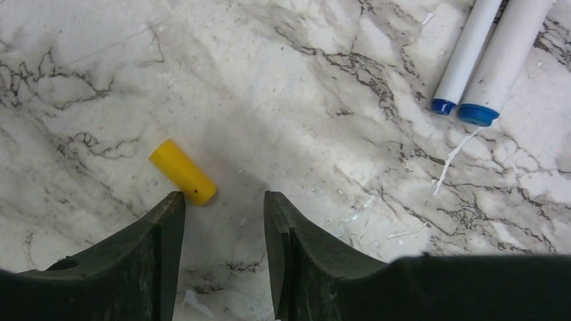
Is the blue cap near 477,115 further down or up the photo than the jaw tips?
up
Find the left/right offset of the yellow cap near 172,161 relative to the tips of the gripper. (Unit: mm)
left by 23 mm
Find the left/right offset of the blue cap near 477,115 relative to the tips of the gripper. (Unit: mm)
right by 109 mm
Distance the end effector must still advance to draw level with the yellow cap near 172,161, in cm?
1.2 cm
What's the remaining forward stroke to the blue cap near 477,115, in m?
0.025 m
